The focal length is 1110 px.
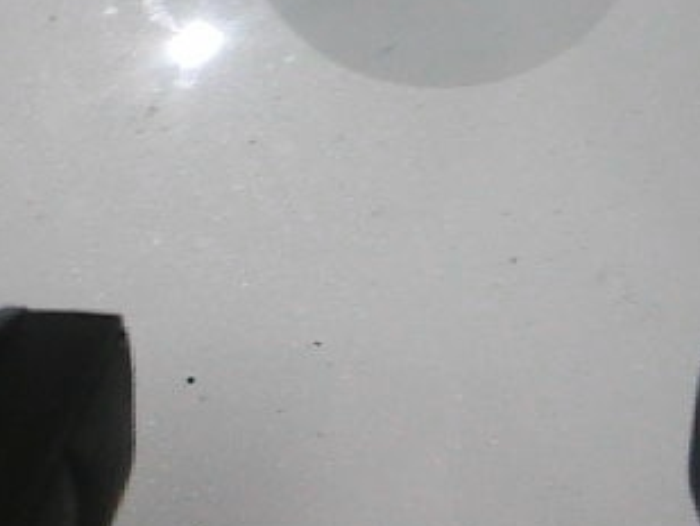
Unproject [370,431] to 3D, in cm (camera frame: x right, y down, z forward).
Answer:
(0.6, 4.7, 31.8)

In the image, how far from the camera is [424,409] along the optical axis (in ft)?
1.04

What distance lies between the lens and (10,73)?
14.44 inches

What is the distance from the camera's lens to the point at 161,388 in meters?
0.33

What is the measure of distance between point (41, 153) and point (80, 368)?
0.27 m

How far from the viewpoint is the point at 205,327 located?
13.11 inches

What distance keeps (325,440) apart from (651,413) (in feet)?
0.30

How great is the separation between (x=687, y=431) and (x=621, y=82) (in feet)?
0.35

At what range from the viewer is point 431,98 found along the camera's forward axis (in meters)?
0.34

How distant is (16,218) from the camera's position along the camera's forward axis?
0.35 metres

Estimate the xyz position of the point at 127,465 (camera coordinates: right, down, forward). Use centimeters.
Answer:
(-2.2, 2.0, 11.4)

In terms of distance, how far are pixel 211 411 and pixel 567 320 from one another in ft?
0.34

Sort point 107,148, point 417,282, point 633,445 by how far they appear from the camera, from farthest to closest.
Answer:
1. point 107,148
2. point 417,282
3. point 633,445

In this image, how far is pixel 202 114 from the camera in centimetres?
35.4

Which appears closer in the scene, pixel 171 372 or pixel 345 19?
pixel 171 372

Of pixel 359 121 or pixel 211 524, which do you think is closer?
pixel 211 524

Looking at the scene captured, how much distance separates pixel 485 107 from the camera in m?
0.34

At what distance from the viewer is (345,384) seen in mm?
323

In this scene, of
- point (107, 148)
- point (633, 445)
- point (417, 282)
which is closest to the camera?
point (633, 445)

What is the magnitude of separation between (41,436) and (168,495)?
0.23m

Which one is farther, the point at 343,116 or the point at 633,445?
the point at 343,116

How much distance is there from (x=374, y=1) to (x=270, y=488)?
0.510 feet

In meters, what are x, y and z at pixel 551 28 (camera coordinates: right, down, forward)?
(0.064, -0.075, 0.347)
